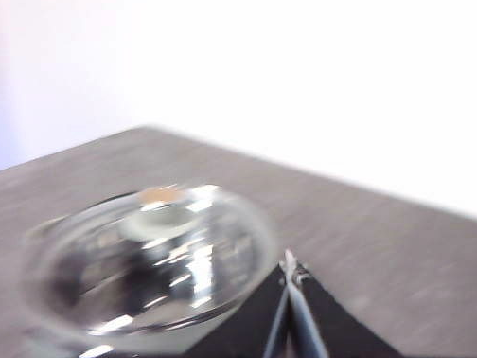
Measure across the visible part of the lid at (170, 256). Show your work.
Real size ≈ 22.8 cm
Opposite edges: (28, 293), (272, 230)
Apparent size = √((272 − 28)² + (293 − 230)²) = 252 px
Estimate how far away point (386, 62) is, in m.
0.77
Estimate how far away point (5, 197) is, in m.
0.78
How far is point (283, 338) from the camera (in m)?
0.11
